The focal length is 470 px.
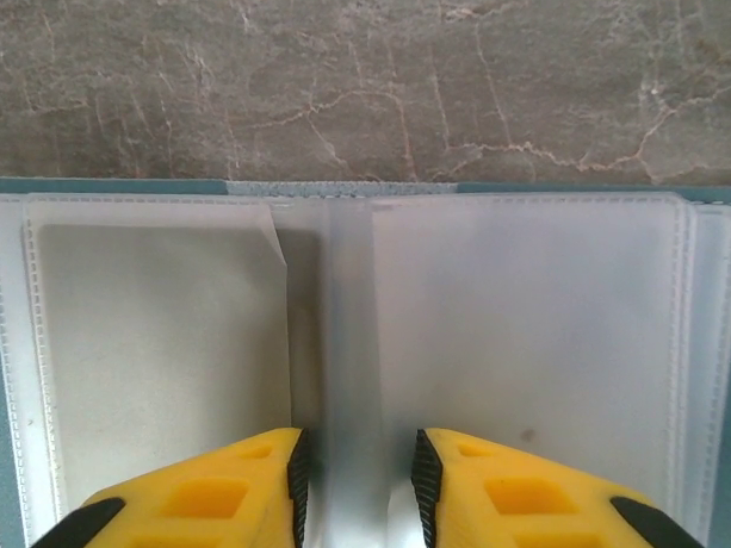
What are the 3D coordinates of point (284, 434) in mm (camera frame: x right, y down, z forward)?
(-15, 29, 83)

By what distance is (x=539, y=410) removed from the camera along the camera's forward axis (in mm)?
84

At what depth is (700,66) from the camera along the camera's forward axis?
0.079m

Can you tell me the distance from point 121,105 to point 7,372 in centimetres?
5.8

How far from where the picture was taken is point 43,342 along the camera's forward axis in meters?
0.091

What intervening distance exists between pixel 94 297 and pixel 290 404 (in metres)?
0.042

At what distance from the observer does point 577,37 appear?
0.080m

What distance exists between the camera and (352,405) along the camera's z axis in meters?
0.087

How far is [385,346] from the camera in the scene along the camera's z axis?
84 millimetres

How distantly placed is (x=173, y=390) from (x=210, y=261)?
0.027 m

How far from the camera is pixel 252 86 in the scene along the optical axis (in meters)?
0.088

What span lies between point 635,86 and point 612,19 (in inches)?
0.47

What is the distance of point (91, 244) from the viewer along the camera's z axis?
3.41 inches

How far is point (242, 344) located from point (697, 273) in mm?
81

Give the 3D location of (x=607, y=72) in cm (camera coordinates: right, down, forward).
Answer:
(4.2, -3.5, 8.1)

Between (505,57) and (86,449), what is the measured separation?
110 millimetres

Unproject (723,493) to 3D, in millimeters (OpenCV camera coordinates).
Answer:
(66, 40, 85)

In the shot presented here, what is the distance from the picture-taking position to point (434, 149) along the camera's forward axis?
8.6 centimetres
